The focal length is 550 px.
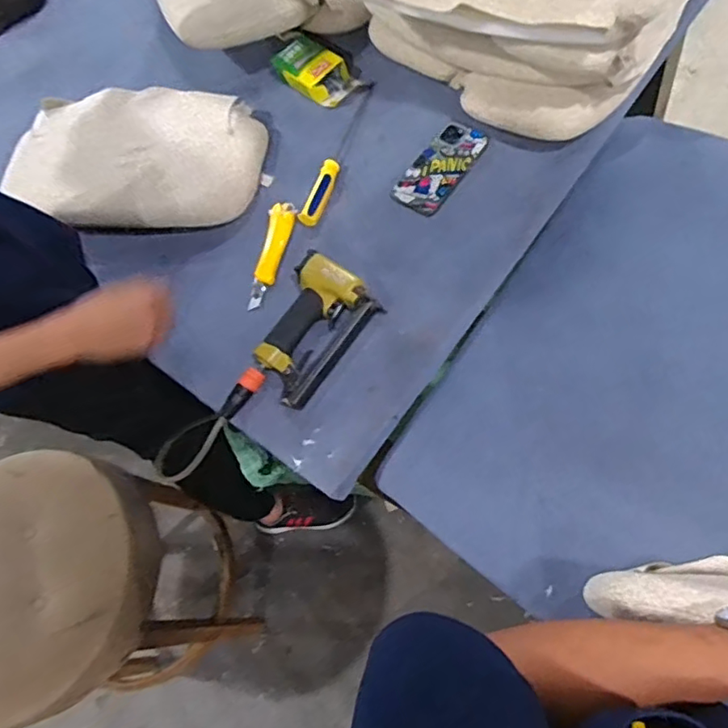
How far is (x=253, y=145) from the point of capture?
948 millimetres

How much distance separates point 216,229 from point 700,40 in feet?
6.05

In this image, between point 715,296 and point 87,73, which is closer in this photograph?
point 715,296

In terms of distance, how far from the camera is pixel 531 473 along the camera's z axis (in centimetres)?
68.9

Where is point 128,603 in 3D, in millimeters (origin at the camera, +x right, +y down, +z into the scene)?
(-405, 428, 1053)

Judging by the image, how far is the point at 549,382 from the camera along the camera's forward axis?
724 mm

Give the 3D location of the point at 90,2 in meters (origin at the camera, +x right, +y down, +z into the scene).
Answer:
(-0.516, -0.705, 1.241)

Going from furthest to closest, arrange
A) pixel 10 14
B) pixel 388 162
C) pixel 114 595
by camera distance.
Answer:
pixel 10 14, pixel 114 595, pixel 388 162

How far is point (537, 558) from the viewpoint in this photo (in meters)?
0.65

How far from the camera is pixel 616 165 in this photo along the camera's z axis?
2.696 ft

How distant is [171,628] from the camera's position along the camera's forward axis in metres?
1.22

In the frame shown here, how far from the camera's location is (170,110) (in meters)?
0.98

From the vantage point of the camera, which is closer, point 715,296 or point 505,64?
point 715,296

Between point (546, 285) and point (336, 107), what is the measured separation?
486mm

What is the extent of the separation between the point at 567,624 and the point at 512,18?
26.79 inches

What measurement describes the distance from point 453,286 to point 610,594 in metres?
0.47

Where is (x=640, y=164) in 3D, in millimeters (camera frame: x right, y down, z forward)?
(432, -311, 813)

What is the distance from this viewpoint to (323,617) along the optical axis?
153.6 centimetres

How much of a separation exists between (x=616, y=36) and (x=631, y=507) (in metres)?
0.58

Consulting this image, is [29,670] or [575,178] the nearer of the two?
[575,178]

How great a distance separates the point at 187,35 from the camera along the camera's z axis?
0.97m

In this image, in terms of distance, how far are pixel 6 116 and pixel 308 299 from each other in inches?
26.80

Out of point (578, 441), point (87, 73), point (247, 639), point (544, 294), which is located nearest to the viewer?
point (578, 441)
